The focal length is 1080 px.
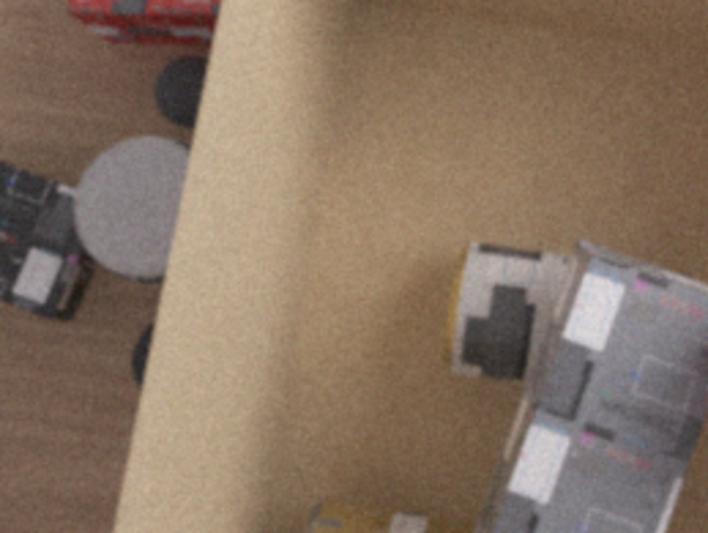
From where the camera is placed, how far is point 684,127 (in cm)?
57.3

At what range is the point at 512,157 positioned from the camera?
0.585m

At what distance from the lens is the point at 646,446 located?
0.422 meters

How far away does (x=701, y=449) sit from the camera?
0.563m

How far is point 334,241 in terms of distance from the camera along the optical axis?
59.5cm
